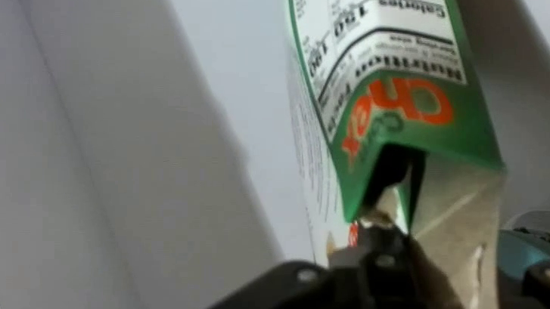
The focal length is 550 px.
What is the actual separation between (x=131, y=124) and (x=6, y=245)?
23.2 centimetres

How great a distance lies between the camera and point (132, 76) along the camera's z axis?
1.653 ft

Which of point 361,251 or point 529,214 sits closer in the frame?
point 361,251

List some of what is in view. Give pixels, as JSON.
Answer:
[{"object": "green box", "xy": [383, 15]}]

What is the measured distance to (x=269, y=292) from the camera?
113mm

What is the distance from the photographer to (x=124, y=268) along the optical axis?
463 mm

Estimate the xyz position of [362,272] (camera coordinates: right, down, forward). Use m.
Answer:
(0.019, 0.026, 0.122)

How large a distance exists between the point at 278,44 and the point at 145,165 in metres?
0.160

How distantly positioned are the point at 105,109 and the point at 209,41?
11.1cm

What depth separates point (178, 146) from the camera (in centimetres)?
48.8

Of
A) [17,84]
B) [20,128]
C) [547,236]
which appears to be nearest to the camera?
[547,236]

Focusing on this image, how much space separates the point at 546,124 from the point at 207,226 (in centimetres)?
27.6

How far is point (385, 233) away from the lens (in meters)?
0.131

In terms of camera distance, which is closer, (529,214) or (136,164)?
(529,214)

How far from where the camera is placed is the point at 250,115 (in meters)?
0.493

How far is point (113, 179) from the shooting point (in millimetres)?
483

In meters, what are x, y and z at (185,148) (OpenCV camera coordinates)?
(-0.078, -0.005, 0.488)

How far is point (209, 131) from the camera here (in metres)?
0.491
